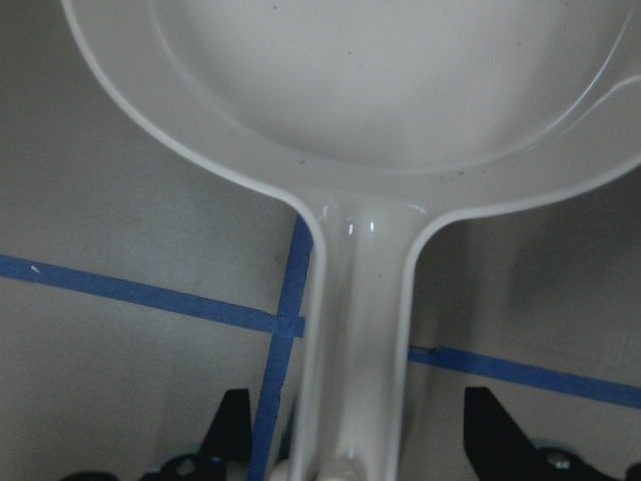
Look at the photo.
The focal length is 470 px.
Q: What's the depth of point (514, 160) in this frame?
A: Point (514, 160) sits about 0.183 metres away.
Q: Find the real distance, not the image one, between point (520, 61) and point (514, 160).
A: I get 0.041 metres.
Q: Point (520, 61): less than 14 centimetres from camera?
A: no
